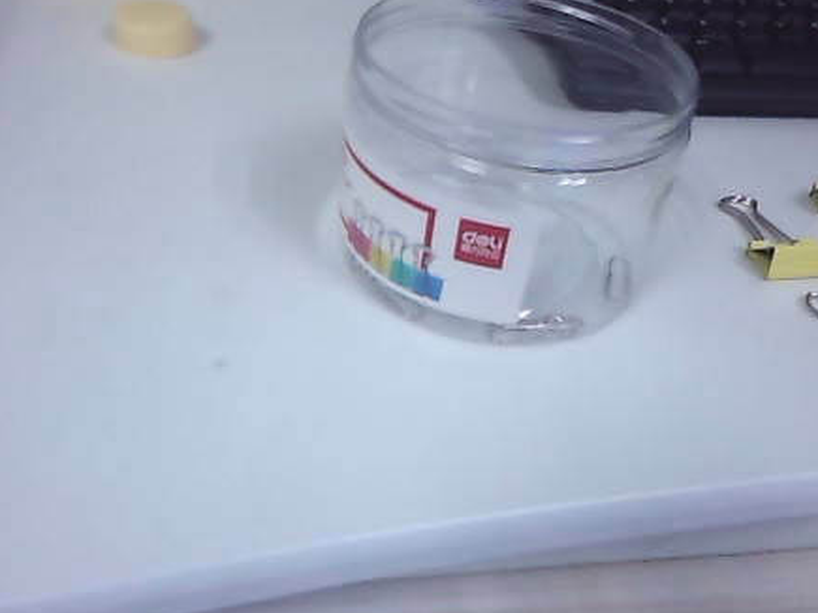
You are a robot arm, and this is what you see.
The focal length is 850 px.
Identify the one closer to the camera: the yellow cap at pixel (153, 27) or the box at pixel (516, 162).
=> Pretty sure it's the box.
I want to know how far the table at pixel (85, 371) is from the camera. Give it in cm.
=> 22.1 cm from the camera.
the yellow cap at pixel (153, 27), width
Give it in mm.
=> About 33 mm.
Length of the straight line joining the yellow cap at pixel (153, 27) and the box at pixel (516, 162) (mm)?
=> approx 215 mm
